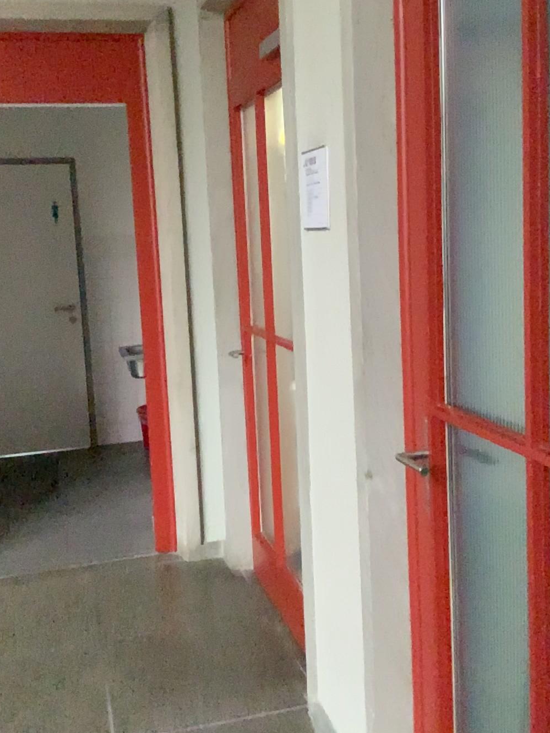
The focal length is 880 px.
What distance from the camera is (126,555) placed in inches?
162

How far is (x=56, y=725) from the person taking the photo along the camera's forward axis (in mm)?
2734

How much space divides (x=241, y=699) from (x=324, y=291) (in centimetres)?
137

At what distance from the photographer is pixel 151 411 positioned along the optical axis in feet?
13.4

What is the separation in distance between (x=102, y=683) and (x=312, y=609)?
0.82m

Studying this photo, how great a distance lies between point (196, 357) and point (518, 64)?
2584 millimetres

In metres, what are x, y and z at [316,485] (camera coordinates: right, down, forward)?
(0.12, 0.34, 2.49)

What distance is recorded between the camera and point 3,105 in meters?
3.76

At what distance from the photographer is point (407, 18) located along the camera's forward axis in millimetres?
1733

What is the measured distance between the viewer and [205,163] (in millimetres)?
3817

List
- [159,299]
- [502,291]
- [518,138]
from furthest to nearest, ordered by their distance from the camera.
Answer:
[159,299]
[502,291]
[518,138]

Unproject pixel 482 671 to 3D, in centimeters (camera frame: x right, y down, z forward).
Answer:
(52, 77, 223)

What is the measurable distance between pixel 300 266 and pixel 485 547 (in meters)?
0.95

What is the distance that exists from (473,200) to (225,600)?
2.17m

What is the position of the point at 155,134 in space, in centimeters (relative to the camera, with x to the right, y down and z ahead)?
(-53, -104, 389)

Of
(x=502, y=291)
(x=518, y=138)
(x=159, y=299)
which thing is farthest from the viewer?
(x=159, y=299)

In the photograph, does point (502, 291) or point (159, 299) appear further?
point (159, 299)

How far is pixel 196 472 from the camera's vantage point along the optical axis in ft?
13.4

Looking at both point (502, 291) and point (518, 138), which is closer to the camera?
point (518, 138)

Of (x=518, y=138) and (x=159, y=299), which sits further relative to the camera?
(x=159, y=299)

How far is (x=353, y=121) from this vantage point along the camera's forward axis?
2.01 meters

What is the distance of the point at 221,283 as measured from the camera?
149 inches

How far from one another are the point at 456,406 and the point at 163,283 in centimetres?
217
